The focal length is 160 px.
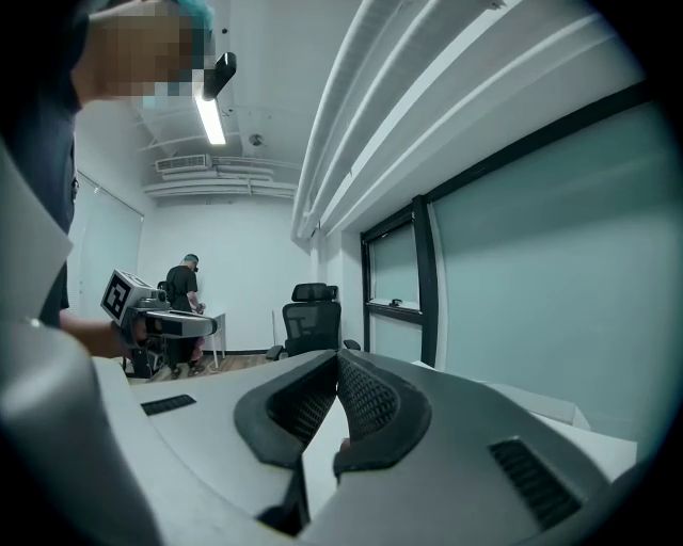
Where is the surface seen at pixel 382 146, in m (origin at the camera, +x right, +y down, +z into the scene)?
(0.284, -0.818, 0.898)

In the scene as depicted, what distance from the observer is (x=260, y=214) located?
269.6 cm

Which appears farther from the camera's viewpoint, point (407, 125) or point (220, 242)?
point (220, 242)

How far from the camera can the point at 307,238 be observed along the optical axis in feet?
9.72

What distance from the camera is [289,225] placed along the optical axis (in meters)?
2.87

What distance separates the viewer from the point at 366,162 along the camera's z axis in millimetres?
1071

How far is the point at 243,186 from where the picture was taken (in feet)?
7.41

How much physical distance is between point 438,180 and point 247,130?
8.325 ft

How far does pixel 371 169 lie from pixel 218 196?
289.6 cm

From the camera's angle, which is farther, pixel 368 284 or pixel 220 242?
pixel 220 242

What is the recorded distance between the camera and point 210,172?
6.247 ft

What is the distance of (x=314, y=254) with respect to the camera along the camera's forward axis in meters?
2.50

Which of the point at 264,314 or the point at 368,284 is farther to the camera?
the point at 264,314

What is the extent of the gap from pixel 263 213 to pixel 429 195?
2.70 m

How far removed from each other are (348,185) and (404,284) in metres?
1.06

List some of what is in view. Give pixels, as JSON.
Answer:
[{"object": "person", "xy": [189, 287]}]

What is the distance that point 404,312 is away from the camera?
128.2 cm

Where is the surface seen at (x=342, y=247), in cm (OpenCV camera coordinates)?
(2.7, -26.3, 192.8)
